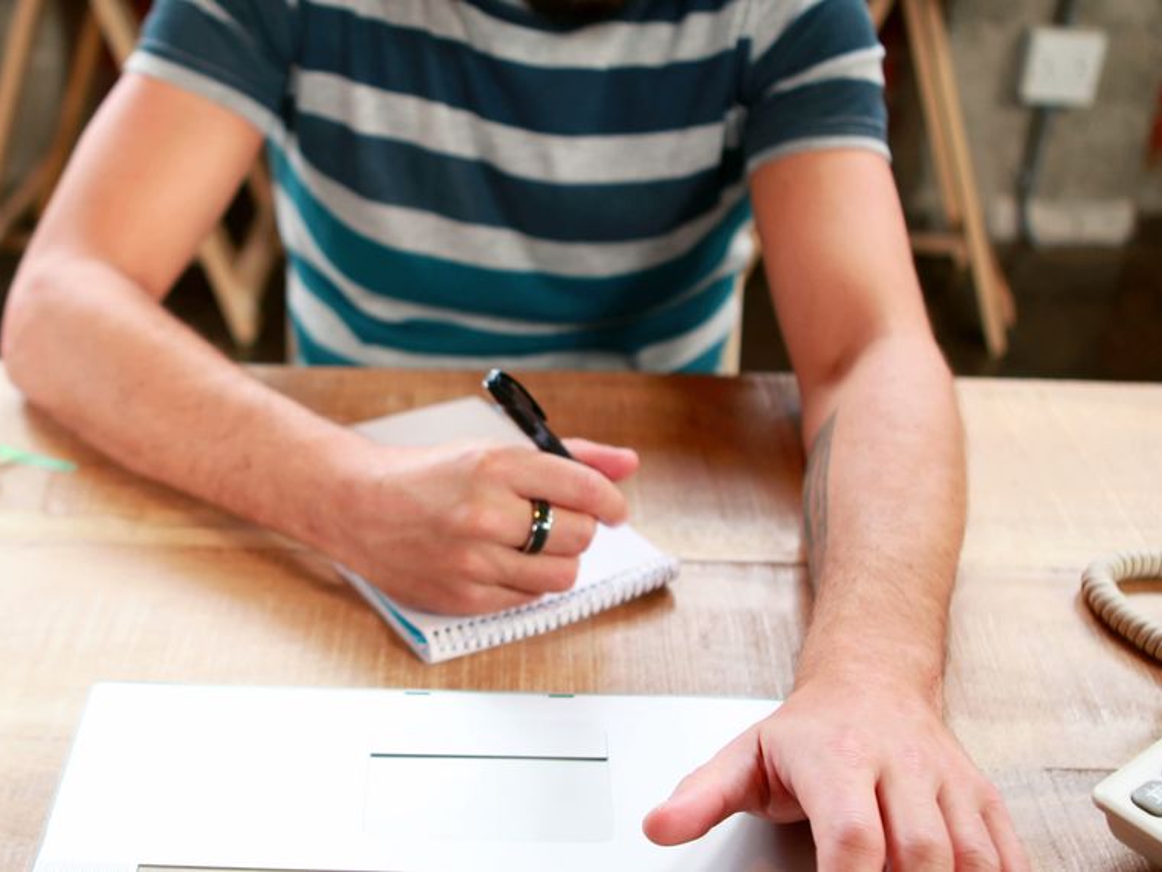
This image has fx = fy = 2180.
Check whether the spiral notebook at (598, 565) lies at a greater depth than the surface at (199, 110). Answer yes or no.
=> No
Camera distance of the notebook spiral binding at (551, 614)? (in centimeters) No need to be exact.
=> 115 centimeters
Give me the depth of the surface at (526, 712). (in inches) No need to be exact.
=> 42 inches
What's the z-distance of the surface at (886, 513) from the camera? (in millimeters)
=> 1186 millimeters
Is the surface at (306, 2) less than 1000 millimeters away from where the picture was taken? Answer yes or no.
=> No
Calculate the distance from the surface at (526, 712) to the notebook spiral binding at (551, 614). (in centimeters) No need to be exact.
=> 9 centimeters
